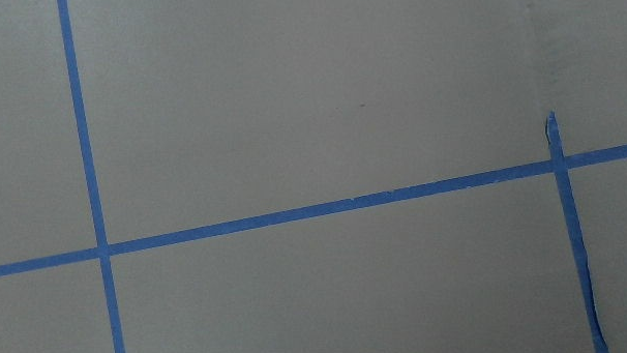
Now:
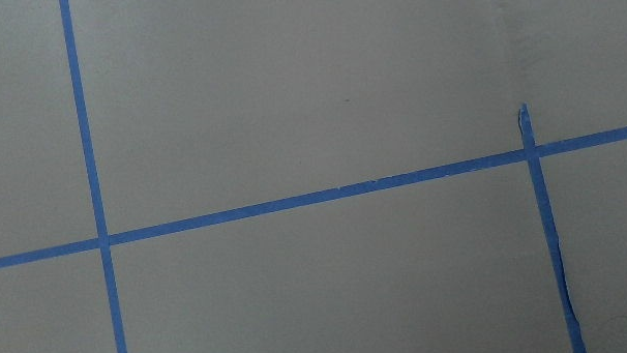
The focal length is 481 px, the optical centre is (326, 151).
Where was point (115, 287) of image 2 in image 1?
[115, 299]
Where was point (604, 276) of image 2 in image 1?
out of view
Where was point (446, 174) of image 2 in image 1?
[467, 185]
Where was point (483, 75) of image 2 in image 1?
[509, 80]
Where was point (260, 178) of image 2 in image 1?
[269, 187]
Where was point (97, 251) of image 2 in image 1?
[97, 260]
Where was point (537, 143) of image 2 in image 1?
[565, 154]
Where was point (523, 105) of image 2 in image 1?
[550, 112]
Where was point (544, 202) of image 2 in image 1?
[572, 217]
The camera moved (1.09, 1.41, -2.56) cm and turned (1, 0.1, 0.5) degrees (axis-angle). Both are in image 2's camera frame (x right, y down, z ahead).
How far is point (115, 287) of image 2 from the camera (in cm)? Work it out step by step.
Same point in image 1: (115, 299)
Lens distortion: small
Without the rotation = (115, 299) rotated by (-1, -0.1, -0.5) degrees = (114, 310)
Shift in y = 310 − 287 = 23 px
Pixels from centre = 310 − 151 = 159 px
Depth = (focal length × move down − pixels from centre × move ahead) / shift = (481 × 1.41 − 159 × (-2.56)) / 23 = (678.21 − (-407.04)) / 23 = 1085.25 / 23 = 47.2 cm
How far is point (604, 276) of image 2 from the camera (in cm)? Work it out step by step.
Same point in image 1: out of view, so can't triangulate
Depth ≈ 39.5 cm
